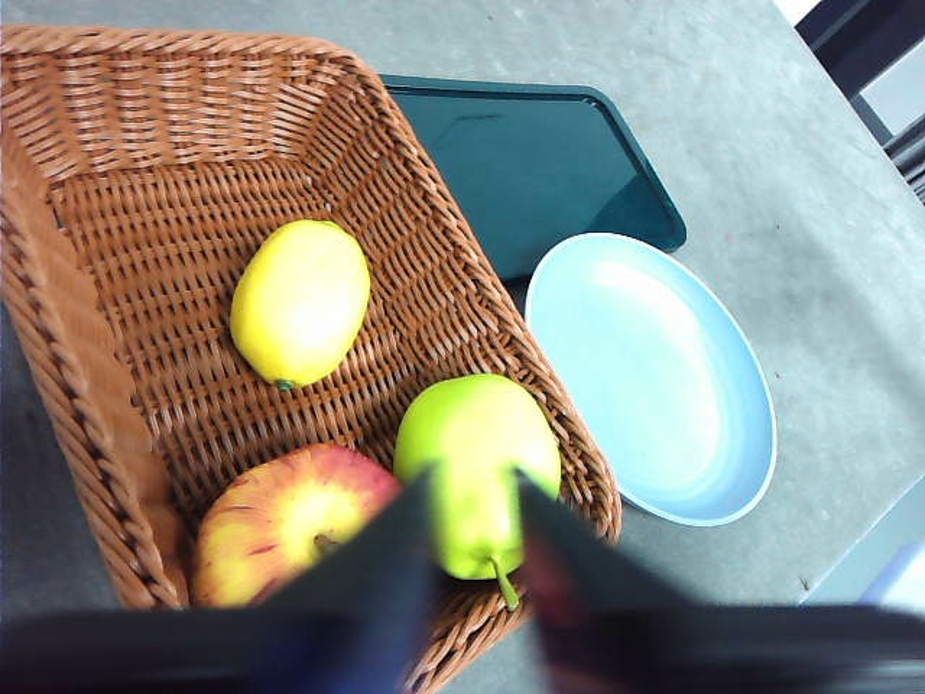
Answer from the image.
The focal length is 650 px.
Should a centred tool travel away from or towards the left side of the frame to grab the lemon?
towards
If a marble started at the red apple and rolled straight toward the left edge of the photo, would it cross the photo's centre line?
no
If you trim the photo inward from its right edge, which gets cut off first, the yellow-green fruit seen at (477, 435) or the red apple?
the yellow-green fruit
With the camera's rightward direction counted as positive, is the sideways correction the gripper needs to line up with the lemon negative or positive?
negative
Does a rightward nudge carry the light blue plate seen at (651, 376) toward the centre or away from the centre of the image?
away from the centre
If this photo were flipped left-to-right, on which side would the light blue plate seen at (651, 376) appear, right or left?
left
